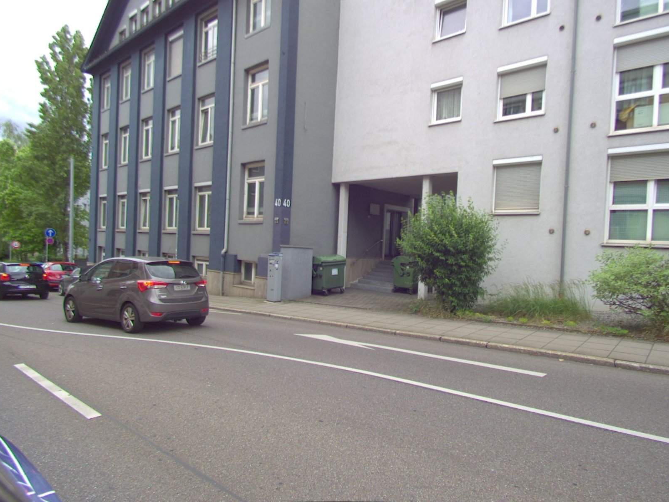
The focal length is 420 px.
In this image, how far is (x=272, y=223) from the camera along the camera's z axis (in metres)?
15.6

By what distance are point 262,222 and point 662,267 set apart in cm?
1215

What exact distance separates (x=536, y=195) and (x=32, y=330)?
12.8 meters

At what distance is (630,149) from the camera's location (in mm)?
10188

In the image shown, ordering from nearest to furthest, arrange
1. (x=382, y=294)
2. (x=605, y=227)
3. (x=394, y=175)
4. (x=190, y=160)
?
(x=605, y=227), (x=394, y=175), (x=382, y=294), (x=190, y=160)

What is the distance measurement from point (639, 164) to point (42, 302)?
64.4 ft

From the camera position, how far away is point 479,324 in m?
9.64

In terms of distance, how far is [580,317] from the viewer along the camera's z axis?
31.2 ft

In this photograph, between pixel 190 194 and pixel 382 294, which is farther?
pixel 190 194

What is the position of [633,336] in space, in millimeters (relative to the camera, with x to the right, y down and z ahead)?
(5729, 1579, 7871)

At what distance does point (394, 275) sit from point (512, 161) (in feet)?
20.5

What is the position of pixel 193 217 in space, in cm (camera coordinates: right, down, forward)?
(-651, -151, 1948)

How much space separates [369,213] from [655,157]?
35.8 feet

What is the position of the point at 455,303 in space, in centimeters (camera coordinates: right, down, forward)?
(306, 130, 1045)

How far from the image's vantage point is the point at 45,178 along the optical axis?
35602 mm

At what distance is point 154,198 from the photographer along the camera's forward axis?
21.8 meters

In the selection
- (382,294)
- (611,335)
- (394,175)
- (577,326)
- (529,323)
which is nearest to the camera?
(611,335)

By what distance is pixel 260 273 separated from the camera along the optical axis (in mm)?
15741

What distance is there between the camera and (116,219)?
1007 inches

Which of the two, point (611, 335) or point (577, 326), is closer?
point (611, 335)

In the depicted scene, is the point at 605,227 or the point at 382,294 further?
the point at 382,294

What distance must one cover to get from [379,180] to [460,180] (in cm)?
316

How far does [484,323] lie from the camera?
31.4ft
